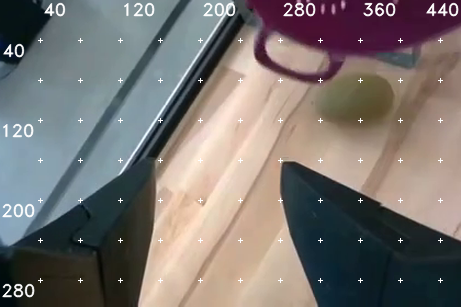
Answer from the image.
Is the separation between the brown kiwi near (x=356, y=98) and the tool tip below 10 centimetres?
Nope

